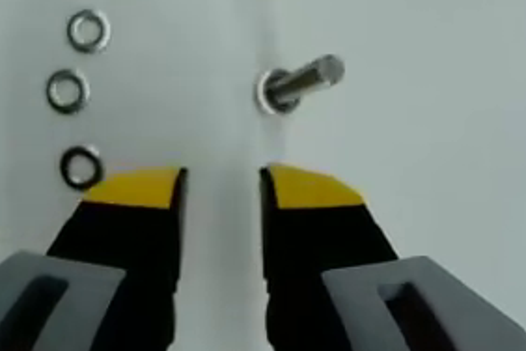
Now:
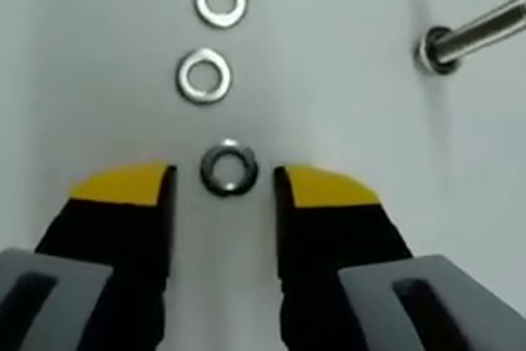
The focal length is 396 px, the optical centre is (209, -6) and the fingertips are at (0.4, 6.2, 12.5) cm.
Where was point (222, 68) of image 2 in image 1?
[84, 84]
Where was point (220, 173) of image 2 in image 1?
[74, 169]
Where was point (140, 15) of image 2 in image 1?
[27, 36]
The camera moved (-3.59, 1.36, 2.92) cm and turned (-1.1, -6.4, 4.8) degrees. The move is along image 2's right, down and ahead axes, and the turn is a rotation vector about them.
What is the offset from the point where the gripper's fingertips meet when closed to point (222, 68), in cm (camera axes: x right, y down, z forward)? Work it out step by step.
Match in image 1: (84, 84)
Lens distortion: too large to triangulate
Depth ≈ 13.2 cm
Right of the camera = (x − centre x) × depth / focal length = (222 − 209) × 13.2 / 396 = 0.4 cm
Down from the camera = (y − centre y) × depth / focal length = (68 − (-6)) × 13.2 / 396 = 2.5 cm
From the fingertips = (right, down, depth) − fingertips = (0.4, 2.5, 13.2) − (0.4, 6.2, 12.5) = (0.0, -3.7, 0.7) cm
Is that point where the fingertips would close? no
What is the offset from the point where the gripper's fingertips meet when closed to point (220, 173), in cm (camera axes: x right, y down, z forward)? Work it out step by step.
Match in image 1: (74, 169)
Lens distortion: too large to triangulate
Depth ≈ 12.1 cm
Right of the camera ≈ 0.4 cm
Down from the camera ≈ 5.9 cm
From the fingertips = (right, down, depth) − fingertips = (0.4, 5.9, 12.1) − (0.4, 6.2, 12.5) = (0.0, -0.3, -0.4) cm
Is that point where the fingertips would close? yes
